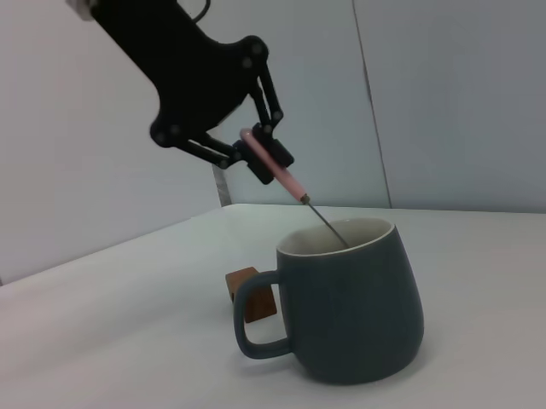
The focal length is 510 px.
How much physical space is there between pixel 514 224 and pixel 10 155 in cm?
71.1

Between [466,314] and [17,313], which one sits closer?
[466,314]

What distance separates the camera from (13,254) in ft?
2.658

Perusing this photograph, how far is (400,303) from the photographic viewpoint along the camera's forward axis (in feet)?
1.049

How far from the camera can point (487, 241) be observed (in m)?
0.521

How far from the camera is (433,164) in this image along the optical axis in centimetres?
65.3

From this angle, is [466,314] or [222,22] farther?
[222,22]

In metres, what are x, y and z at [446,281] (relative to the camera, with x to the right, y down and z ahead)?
(0.145, 0.066, 0.448)

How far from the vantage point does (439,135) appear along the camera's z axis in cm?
63.3

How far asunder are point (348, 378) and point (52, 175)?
2.208 ft

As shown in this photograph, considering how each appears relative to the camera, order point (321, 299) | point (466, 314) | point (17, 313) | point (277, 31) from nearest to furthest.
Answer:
point (321, 299)
point (466, 314)
point (17, 313)
point (277, 31)

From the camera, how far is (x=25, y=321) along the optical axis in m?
0.597

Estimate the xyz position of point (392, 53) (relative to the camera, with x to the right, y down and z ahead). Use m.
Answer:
(0.140, -0.189, 0.645)

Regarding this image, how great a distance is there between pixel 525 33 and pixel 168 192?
2.119 ft

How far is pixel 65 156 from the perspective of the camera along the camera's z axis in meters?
0.846

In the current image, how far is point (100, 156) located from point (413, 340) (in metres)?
0.694

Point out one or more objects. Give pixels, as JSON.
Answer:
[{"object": "pink spoon", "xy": [275, 166]}]

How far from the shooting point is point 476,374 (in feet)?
1.020
